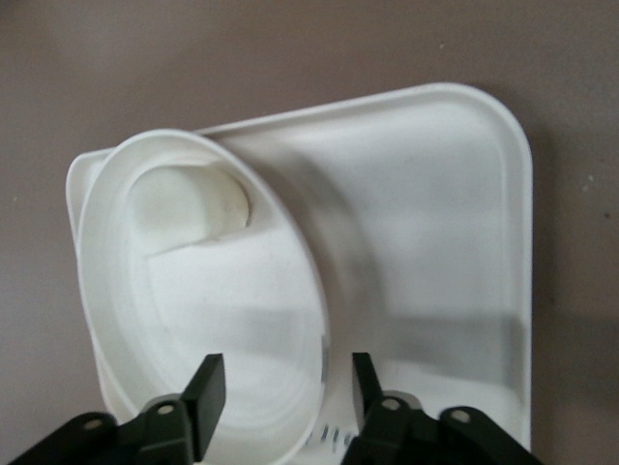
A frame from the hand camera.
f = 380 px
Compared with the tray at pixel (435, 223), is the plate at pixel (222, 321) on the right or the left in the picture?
Left.
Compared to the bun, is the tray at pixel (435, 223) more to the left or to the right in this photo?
Right.
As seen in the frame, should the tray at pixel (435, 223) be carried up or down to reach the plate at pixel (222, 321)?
Down.
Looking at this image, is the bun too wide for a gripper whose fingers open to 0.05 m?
No.
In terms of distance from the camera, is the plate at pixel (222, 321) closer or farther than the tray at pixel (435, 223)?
Farther.
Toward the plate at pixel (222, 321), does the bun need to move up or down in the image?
Down.
